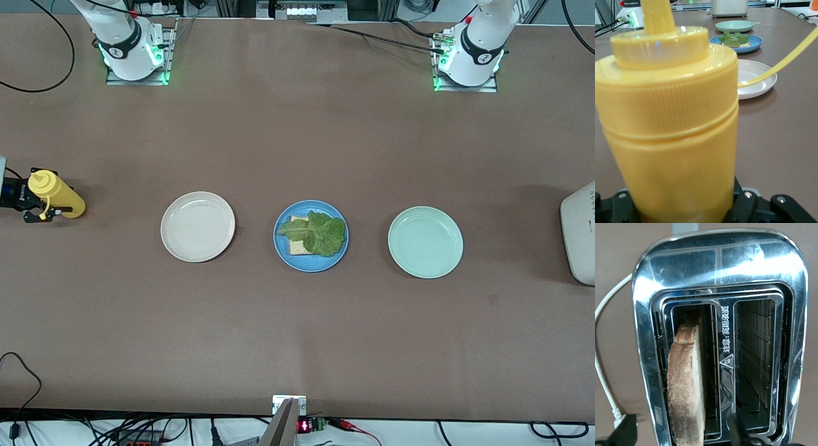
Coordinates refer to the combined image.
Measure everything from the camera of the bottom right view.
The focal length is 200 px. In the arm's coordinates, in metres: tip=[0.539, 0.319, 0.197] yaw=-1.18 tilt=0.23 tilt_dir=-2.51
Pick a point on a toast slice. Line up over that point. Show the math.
Toast slice: at (687, 389)
Spot straight below the gripper: (684, 421)
Error right in the image ≈ 0.004 m
Error up in the image ≈ 0.037 m
Image right, in the arm's axes = (cos(yaw), sin(yaw)) = (cos(-1.18), sin(-1.18)) = (0.381, -0.925)
Image up, in the arm's axes = (-sin(yaw), cos(yaw)) = (0.925, 0.381)
Move = error right × image right + error up × image up = 0.004 × (0.381, -0.925) + 0.037 × (0.925, 0.381) = (0.036, 0.010) m
Target = tip + move = (0.539, 0.319) + (0.036, 0.010) = (0.575, 0.329) m
Distance to move = √(0.036² + 0.010²) = 0.037 m
Lined up already (within 0.02 m)? 0.037 ≥ 0.02, so no
